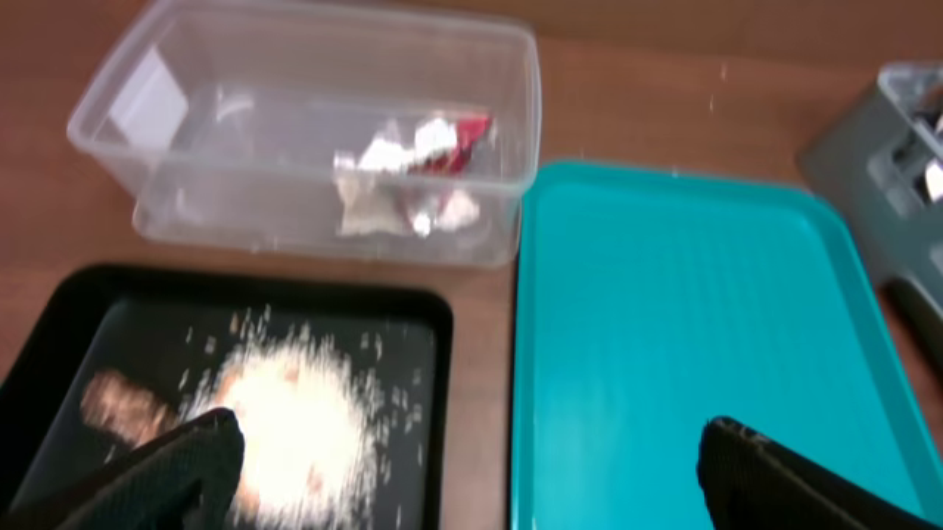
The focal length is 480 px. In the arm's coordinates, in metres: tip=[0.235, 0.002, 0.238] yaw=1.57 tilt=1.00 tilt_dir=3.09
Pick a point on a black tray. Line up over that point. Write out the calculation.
Black tray: at (145, 311)
Going straight down, the gripper lands at: (435, 512)
Error right in the image ≈ -0.222 m
Error up in the image ≈ 0.130 m
Image right, in the arm's axes = (cos(yaw), sin(yaw)) = (cos(1.57), sin(1.57)) = (0.001, 1.000)
Image up, in the arm's axes = (-sin(yaw), cos(yaw)) = (-1.000, 0.001)
Move = error right × image right + error up × image up = -0.222 × (0.001, 1.000) + 0.130 × (-1.000, 0.001) = (-0.130, -0.222) m
Target = tip + move = (0.235, 0.002) + (-0.130, -0.222) = (0.105, -0.220) m
Length of the move = √((-0.130)² + (-0.222)²) = 0.257 m
Lined up before moving (within 0.02 m)? 0.257 ≥ 0.02, so no
